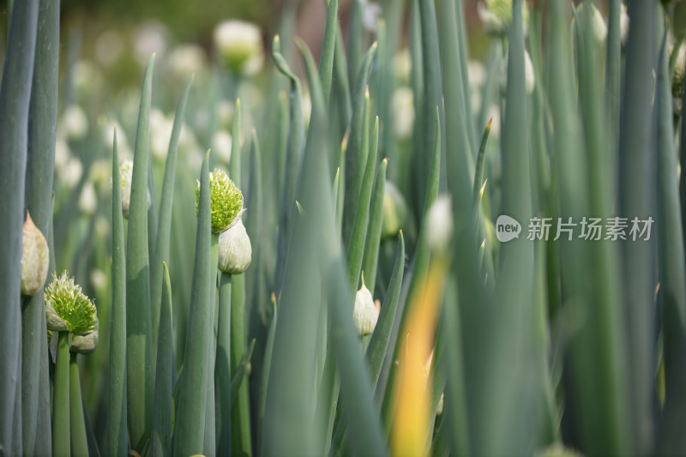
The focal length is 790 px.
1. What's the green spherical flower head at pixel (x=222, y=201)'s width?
23 mm
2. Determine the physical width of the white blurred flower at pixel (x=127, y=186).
18 mm
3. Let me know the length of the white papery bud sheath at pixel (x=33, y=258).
38 mm
